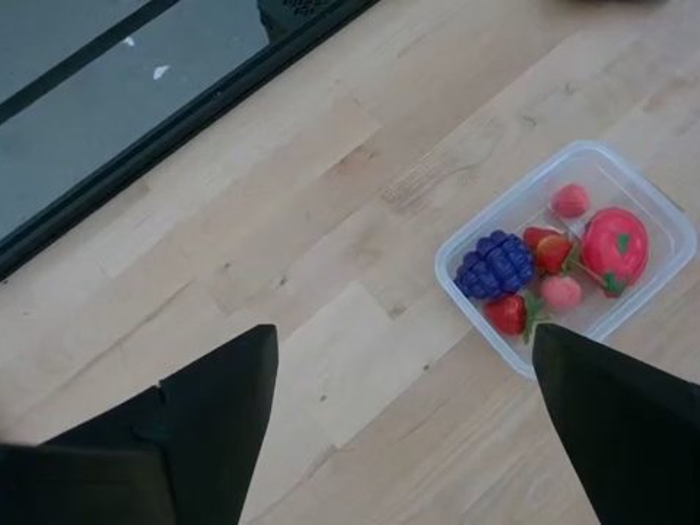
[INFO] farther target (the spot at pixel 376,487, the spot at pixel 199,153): the spot at pixel 199,153
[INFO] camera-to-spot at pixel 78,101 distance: 151.4 centimetres
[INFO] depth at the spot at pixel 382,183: 42.2 centimetres
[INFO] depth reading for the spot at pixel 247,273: 40.8 centimetres
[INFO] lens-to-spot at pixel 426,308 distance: 38.6 centimetres
